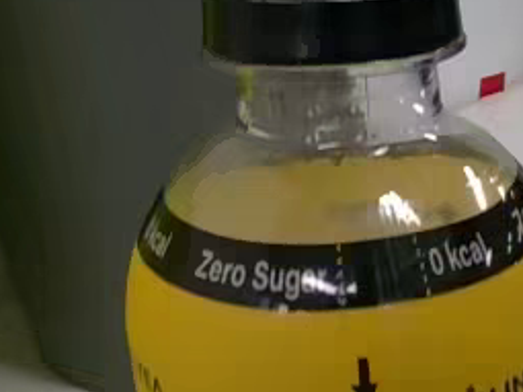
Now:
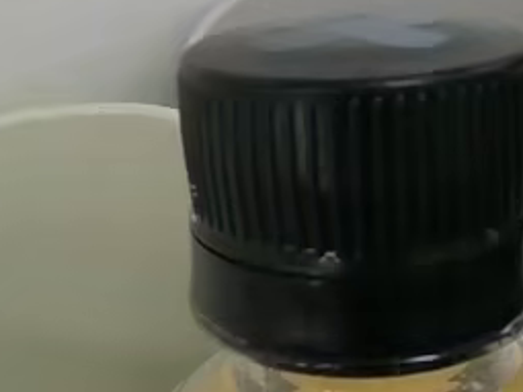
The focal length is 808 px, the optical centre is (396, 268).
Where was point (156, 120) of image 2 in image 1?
out of view
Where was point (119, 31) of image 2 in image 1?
out of view
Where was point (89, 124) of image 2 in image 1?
out of view
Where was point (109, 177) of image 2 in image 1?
out of view
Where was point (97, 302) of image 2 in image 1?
out of view
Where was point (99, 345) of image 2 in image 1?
out of view
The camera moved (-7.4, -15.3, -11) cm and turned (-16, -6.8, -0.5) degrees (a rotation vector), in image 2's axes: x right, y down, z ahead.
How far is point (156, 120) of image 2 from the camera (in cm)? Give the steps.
Same point in image 1: out of view, so can't triangulate
Depth by eye ≈ 33.8 cm
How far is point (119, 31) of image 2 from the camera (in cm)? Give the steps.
Same point in image 1: out of view, so can't triangulate
Depth by eye ≈ 38.4 cm
